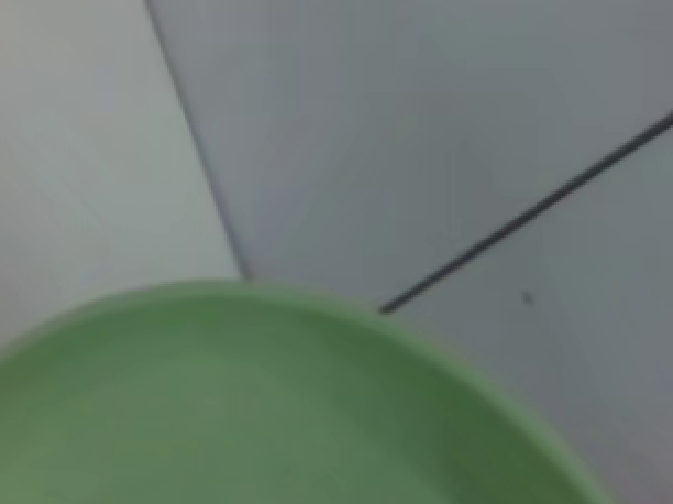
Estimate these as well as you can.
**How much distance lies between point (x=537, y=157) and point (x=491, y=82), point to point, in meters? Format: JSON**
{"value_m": 0.032}

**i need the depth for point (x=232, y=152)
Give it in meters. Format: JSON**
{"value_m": 0.565}

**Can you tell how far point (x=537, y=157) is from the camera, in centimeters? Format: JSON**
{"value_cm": 44.2}

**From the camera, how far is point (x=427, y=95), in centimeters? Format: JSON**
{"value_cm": 47.6}

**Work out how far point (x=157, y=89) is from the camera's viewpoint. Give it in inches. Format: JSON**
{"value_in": 22.9}

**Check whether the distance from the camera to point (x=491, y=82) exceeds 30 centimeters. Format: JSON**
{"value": true}

